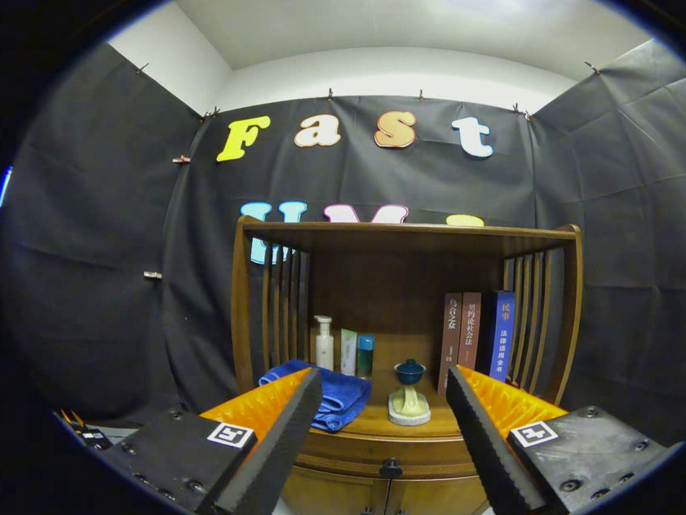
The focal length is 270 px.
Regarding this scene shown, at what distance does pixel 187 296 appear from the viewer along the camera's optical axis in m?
1.13

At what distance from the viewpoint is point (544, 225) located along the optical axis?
0.98 metres

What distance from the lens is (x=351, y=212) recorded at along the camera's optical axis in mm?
1154

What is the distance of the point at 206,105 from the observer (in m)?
1.43

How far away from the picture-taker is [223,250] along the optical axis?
1167 millimetres

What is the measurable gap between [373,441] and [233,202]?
124.2 cm

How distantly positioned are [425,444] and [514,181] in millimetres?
1311

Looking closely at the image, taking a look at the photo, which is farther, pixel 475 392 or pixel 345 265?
pixel 345 265

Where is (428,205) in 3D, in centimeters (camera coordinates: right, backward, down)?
(37.1, -111.5, -26.8)

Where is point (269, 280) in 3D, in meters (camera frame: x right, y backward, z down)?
(-0.146, -0.512, 0.050)

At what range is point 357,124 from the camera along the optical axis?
129.0cm

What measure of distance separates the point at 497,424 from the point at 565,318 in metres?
0.38

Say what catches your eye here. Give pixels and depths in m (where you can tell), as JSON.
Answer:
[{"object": "white pump bottle", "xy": [324, 342], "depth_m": 0.602}, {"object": "teal jar", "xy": [365, 356], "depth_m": 0.581}, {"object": "small green-and-blue lidded figurine", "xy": [409, 395], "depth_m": 0.409}, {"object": "small dark knob", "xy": [391, 468]}, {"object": "folded blue towel", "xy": [340, 399], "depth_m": 0.387}, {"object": "countertop", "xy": [373, 427], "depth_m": 0.365}]

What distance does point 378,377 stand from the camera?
0.61 meters

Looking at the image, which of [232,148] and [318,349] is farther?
[232,148]

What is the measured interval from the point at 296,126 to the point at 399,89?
0.72 meters

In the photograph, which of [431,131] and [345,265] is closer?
[345,265]

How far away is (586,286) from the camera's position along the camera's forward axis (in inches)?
26.54
